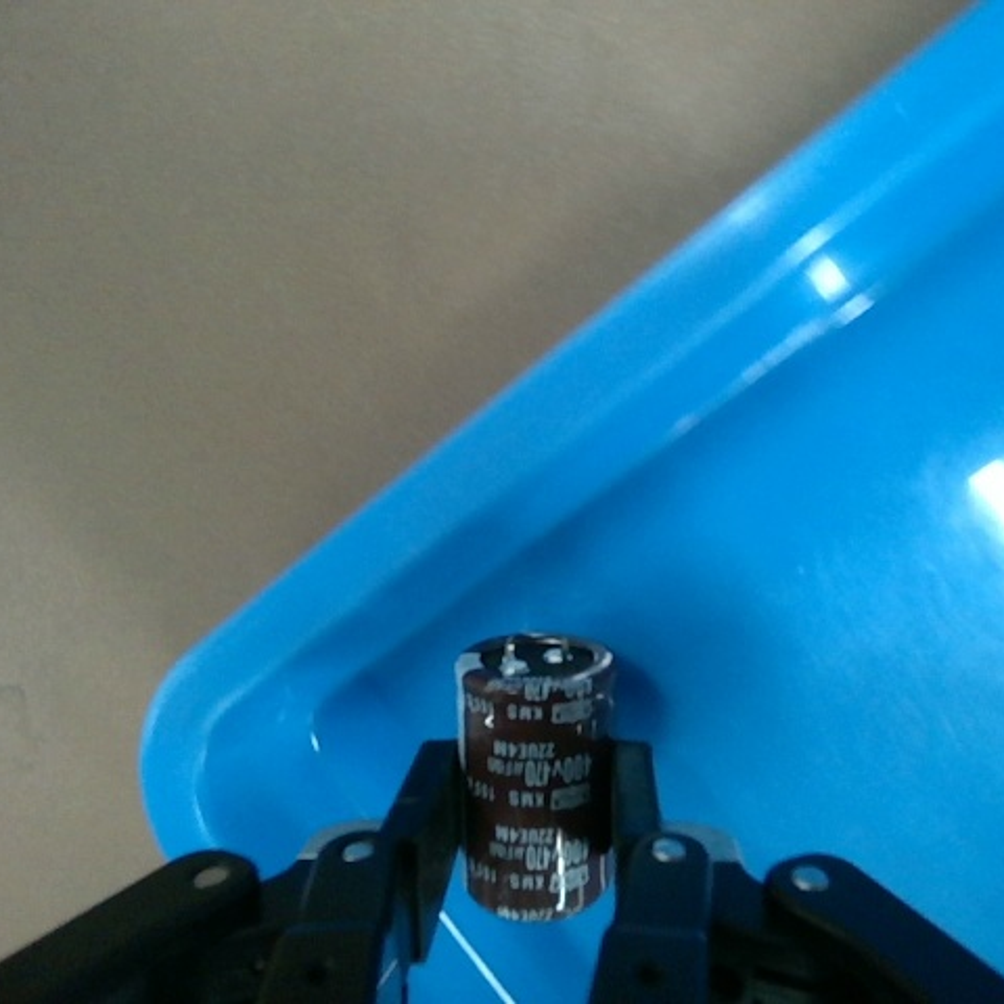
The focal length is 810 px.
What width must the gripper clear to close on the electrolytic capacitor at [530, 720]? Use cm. Roughly 2.6 centimetres.
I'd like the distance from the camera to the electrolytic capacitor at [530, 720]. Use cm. Roughly 13.7 centimetres.
